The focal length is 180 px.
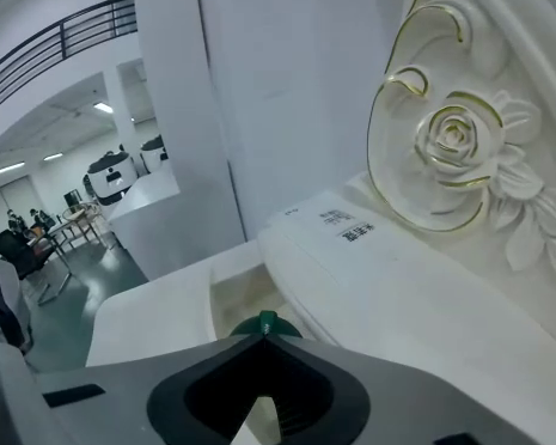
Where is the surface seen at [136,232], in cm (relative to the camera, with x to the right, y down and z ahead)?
(-65.2, 3.3, 70.5)

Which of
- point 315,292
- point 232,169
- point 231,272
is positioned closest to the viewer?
point 315,292

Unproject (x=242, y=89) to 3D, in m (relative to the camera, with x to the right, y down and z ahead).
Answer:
(-0.097, -0.379, 0.452)

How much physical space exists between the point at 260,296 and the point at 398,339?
142mm

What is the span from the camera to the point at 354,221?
17.7cm

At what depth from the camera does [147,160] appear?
176.6 cm

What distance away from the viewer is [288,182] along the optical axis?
416 mm

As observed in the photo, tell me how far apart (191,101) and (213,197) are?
0.423 m

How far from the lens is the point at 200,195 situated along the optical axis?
0.787 metres

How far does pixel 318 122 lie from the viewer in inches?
10.78

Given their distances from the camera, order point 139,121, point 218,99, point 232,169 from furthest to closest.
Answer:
point 139,121 > point 232,169 > point 218,99

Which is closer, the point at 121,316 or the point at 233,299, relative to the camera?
the point at 233,299

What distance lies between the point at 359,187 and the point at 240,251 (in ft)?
0.714

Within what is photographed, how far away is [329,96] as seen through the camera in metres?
0.234

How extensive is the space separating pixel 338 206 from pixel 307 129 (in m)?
0.173

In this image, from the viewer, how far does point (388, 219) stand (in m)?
0.171

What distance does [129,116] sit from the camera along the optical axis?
74.92 inches

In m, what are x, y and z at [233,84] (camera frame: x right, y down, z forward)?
(-0.130, -0.428, 0.484)

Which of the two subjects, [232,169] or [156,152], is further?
[156,152]

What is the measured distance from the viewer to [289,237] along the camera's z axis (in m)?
0.178

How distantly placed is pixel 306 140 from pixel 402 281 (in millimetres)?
279

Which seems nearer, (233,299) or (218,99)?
(233,299)

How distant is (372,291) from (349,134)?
205mm
